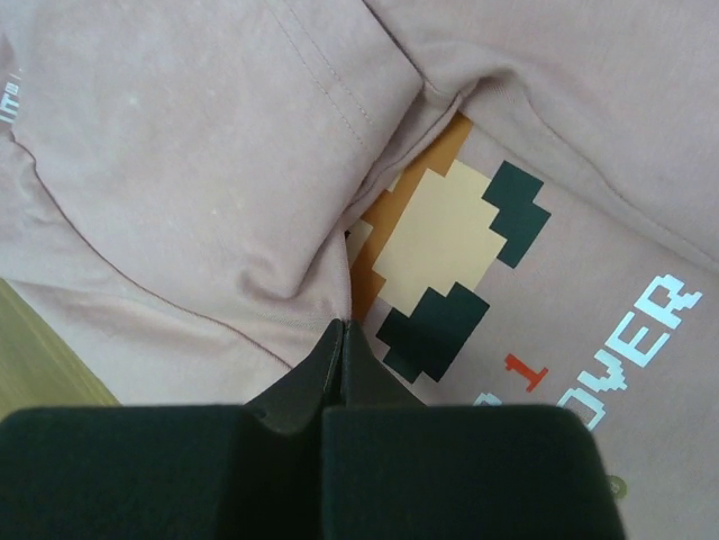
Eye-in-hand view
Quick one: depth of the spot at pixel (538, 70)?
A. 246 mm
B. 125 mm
B.
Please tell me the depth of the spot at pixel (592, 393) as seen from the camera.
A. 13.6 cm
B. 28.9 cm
A.
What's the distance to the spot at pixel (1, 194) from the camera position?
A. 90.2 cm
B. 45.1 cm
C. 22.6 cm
C.
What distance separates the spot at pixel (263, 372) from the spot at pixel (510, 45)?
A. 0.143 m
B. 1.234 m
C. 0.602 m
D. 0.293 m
A.
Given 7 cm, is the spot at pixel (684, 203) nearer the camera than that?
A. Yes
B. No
B.
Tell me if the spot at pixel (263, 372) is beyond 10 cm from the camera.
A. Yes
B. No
A.
